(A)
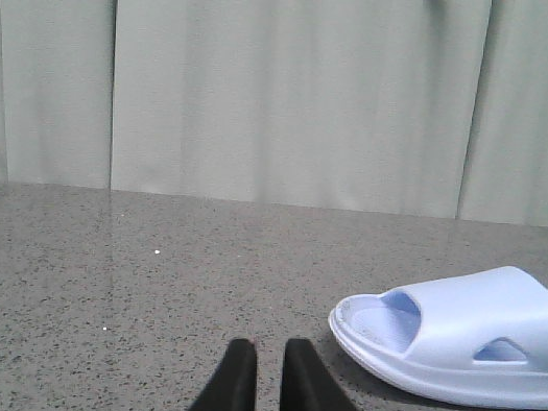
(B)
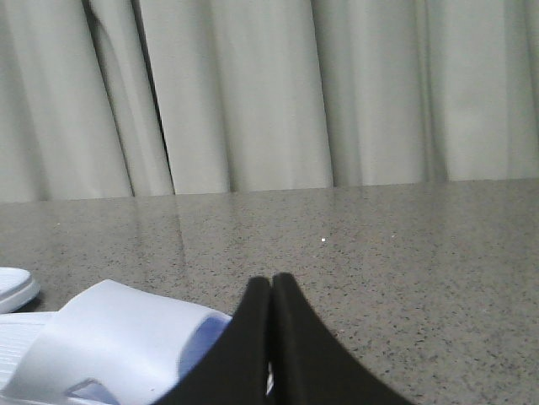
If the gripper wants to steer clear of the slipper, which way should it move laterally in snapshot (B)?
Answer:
Right.
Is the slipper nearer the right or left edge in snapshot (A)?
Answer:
Right.
